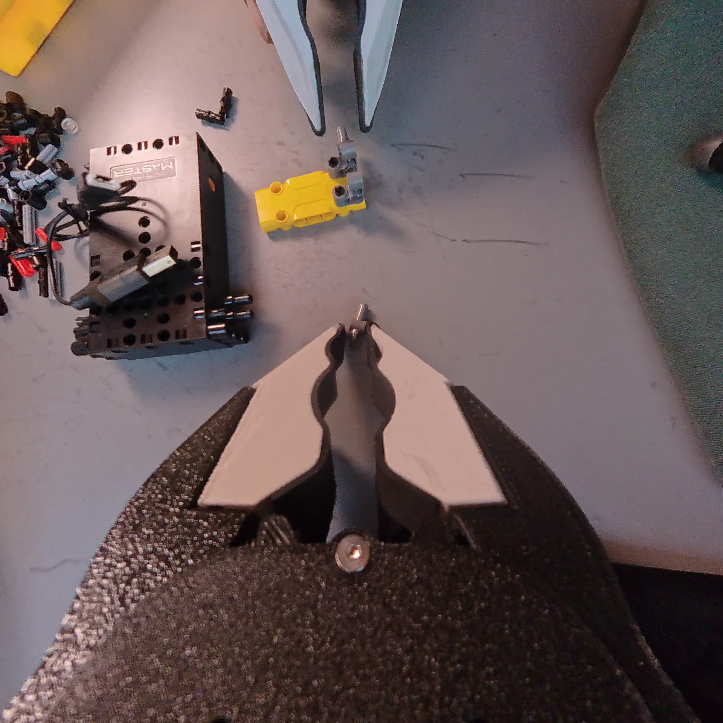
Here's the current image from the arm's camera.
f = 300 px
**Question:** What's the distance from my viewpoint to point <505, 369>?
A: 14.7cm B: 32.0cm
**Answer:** A

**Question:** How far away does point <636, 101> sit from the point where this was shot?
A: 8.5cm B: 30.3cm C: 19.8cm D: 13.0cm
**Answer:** D

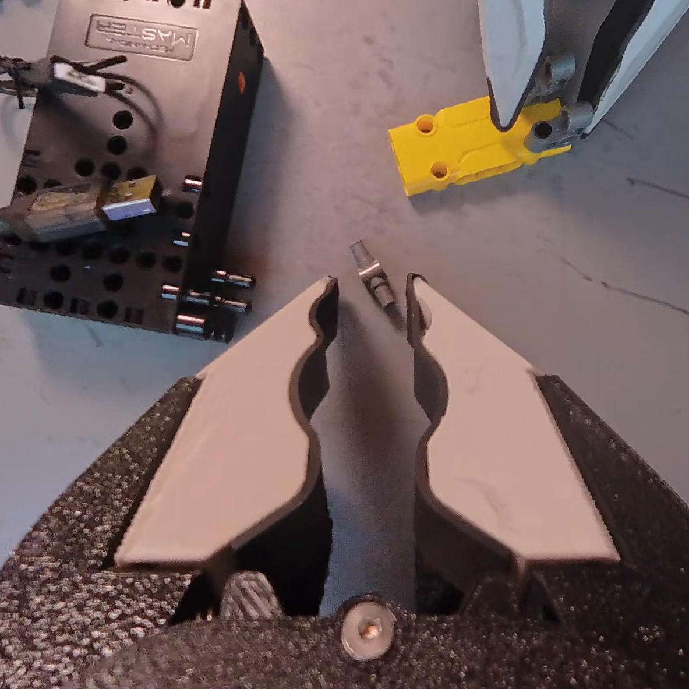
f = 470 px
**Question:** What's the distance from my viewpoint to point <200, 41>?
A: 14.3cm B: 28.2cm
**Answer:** A

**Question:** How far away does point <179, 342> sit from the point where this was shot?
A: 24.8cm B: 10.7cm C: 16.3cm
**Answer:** C

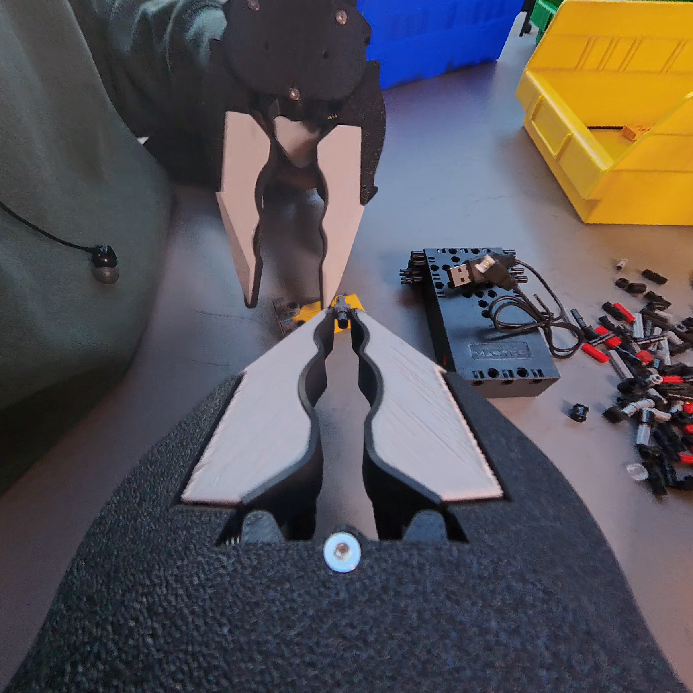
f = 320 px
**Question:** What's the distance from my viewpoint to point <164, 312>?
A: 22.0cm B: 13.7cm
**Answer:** A

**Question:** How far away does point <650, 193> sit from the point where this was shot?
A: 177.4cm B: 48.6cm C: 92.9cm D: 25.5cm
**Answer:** D

